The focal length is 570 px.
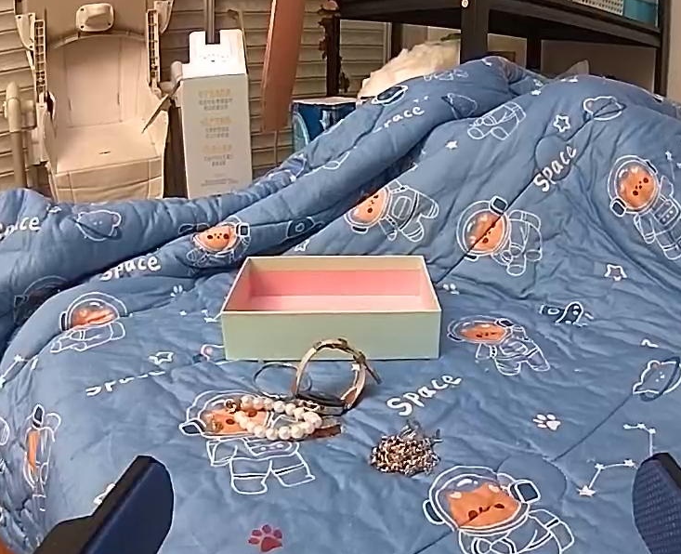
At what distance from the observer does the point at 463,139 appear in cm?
67.9

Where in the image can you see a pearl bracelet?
[276, 416]

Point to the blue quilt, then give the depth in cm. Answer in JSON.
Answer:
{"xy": [680, 438], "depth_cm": 38.2}

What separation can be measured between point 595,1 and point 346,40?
1111 mm

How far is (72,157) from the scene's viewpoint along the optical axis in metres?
1.446

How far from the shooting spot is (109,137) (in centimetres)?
153.7

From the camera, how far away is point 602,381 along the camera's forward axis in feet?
1.529

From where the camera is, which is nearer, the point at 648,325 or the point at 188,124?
the point at 648,325

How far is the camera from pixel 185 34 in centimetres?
170.5

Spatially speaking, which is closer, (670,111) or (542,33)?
(670,111)

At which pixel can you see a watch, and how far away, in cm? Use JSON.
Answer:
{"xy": [332, 377], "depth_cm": 49.7}

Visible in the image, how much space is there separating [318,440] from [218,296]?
279mm

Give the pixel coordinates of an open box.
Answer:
(332, 309)

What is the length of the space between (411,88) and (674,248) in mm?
453

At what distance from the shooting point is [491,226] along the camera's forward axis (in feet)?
2.196

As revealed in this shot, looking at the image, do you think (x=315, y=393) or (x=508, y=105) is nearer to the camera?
(x=315, y=393)

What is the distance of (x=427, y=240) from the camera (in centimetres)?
68.5

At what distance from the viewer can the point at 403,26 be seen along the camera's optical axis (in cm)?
219.5

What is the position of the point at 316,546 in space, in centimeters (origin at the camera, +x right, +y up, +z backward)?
(-1.7, -15.6, -30.7)

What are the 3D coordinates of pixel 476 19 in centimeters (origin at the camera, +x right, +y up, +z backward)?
(23.5, 46.5, -93.6)

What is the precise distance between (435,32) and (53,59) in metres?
1.449
